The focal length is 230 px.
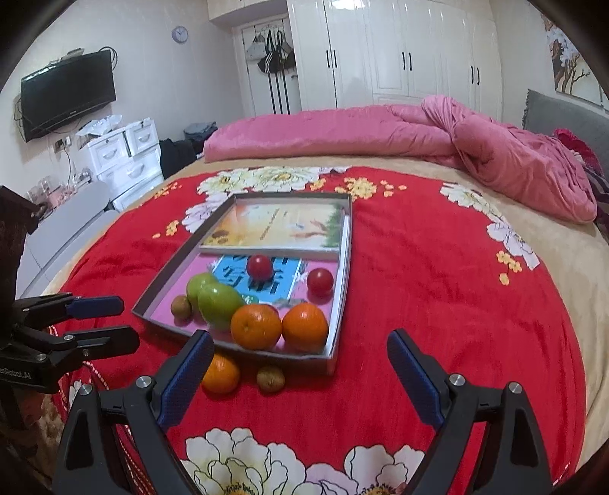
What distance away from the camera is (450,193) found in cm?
38.1

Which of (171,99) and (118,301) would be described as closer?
(118,301)

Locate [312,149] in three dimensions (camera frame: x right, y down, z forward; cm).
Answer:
(3.2, -37.0, 67.6)

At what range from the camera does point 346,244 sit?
0.977 ft

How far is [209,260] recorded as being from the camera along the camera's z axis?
31.5 cm

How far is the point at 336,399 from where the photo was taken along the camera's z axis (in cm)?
16.3

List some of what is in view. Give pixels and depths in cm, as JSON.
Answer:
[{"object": "loose orange", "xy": [220, 373], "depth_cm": 16.9}]

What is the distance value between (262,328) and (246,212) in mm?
278

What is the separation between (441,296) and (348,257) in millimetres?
117

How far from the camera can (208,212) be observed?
1.393ft

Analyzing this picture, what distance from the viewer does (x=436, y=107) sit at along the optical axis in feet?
2.05

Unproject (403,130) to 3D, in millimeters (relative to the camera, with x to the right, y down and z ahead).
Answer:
(322, -432, 602)

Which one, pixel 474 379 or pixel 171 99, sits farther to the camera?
pixel 171 99

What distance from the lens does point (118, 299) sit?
161 millimetres

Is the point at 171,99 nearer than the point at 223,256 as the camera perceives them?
No

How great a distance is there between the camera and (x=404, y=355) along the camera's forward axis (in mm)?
90

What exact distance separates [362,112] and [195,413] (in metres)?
1.25

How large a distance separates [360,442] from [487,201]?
0.50 m
